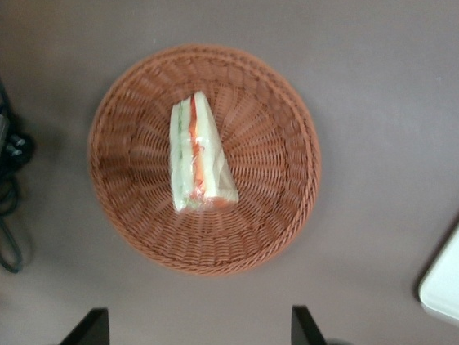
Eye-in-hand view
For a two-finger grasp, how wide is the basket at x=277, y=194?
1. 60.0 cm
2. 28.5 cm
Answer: 2. 28.5 cm
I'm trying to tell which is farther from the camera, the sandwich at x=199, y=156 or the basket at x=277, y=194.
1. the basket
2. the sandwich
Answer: 1. the basket
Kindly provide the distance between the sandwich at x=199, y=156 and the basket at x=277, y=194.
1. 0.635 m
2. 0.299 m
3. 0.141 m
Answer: 3. 0.141 m
